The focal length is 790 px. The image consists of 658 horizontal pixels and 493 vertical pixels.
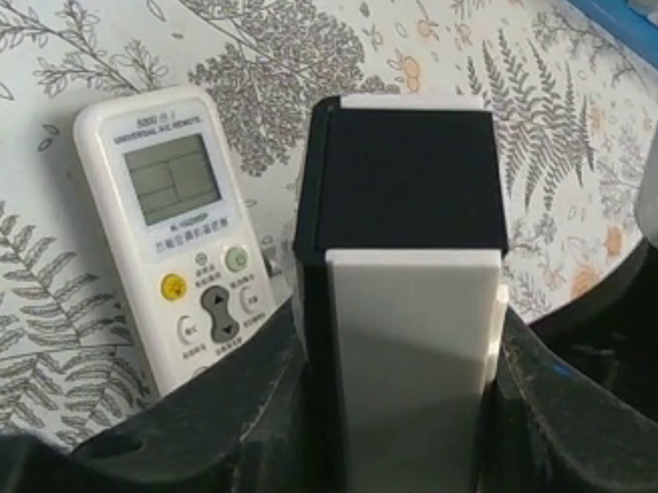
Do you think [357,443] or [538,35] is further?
[538,35]

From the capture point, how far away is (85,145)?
0.233 metres

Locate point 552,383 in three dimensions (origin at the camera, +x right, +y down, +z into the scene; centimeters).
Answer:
(2.7, 1.6, 9.4)

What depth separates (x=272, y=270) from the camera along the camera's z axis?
0.955ft

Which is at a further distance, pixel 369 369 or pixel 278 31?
pixel 278 31

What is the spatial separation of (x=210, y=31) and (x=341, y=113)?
8.13 inches

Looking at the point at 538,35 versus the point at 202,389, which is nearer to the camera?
the point at 202,389

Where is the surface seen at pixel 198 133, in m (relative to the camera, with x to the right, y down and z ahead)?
(-0.041, -0.036, 0.255)

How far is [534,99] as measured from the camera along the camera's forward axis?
440 mm

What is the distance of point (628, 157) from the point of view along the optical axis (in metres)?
0.520

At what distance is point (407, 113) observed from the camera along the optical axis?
95 millimetres

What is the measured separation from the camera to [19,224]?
0.781ft

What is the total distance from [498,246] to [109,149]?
0.176 meters

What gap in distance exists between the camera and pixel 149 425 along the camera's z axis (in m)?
0.085

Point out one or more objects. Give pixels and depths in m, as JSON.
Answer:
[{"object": "remote", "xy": [403, 322], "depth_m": 0.087}]

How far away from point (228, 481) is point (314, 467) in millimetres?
45

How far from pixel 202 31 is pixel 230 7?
1.8 cm

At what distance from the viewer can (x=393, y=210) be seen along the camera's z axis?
8.6 cm
